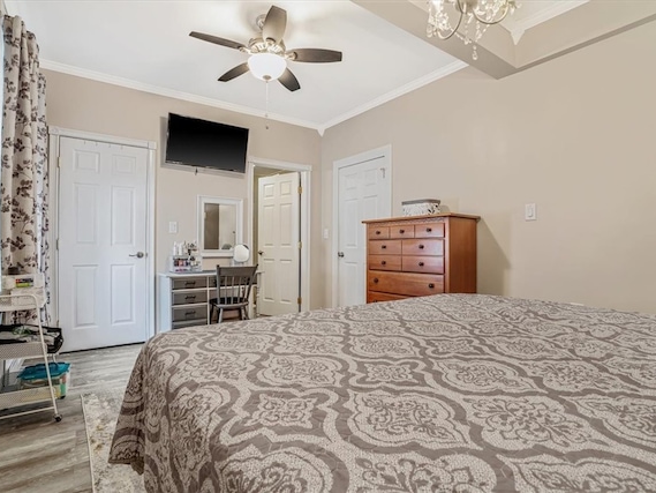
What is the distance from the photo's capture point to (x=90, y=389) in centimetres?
248

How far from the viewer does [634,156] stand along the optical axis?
226 centimetres

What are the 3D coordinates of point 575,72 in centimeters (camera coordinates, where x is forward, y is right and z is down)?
(252, 171, -120)

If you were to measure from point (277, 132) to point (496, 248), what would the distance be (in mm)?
2965

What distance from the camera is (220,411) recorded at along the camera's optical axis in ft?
2.00

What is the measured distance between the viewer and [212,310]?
3634 mm

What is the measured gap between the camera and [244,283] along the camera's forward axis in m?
3.59

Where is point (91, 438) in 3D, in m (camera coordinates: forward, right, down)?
(1.86, -1.23, 1.00)

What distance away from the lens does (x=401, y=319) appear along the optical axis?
1.29 m

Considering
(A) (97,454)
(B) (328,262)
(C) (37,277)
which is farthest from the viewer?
(B) (328,262)

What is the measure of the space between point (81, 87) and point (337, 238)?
3.08 metres

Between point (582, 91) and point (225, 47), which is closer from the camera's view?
point (582, 91)

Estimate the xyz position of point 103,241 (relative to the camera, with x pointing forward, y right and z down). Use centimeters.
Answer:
(349, -220, -5)

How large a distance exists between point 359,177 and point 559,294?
8.08ft

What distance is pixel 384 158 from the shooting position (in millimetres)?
3963

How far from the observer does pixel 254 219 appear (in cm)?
566

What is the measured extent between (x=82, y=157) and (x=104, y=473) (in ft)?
9.59

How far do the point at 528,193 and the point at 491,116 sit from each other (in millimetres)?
731

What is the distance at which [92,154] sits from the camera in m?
3.44

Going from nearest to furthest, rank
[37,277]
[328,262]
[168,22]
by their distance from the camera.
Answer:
[37,277] < [168,22] < [328,262]

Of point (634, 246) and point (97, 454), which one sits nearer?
point (97, 454)

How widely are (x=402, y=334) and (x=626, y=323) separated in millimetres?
775

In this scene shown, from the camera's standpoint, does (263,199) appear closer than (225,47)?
No
